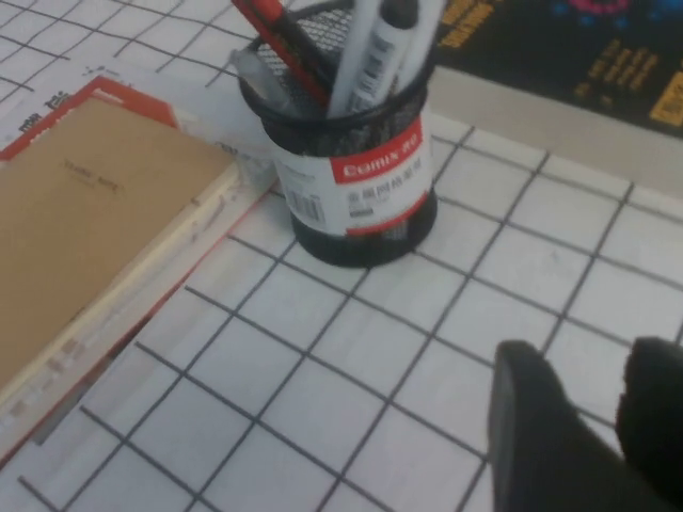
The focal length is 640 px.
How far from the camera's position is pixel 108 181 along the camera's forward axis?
0.380m

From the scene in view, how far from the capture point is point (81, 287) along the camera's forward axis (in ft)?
1.097

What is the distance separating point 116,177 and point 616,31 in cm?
30.1

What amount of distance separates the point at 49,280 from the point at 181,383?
0.304 ft

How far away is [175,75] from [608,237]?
0.322m

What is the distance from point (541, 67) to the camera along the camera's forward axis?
1.200 feet

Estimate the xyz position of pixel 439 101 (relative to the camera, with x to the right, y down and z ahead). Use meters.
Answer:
(0.066, -0.100, 0.401)

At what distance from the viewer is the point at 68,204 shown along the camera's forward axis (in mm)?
374

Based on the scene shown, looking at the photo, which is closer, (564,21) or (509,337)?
(509,337)

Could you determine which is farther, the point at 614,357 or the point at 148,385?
the point at 148,385

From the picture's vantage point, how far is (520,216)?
1.140 feet

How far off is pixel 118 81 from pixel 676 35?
36.7 cm

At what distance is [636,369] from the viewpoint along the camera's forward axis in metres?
0.106

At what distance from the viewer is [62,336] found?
31.9 centimetres

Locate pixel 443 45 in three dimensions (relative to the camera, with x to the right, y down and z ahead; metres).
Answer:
(0.067, -0.132, 0.393)

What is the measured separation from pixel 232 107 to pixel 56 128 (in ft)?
0.375

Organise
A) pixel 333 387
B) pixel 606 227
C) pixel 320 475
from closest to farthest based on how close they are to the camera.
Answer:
pixel 320 475 → pixel 333 387 → pixel 606 227

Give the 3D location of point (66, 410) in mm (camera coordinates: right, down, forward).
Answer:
(-131, 73, 320)

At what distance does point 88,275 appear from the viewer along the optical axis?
1.110 ft

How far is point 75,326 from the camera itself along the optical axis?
32.3 cm

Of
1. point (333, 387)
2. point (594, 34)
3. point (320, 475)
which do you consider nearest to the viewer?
point (320, 475)

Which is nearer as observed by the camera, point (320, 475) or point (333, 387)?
point (320, 475)

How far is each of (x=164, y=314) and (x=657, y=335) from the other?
9.54 inches
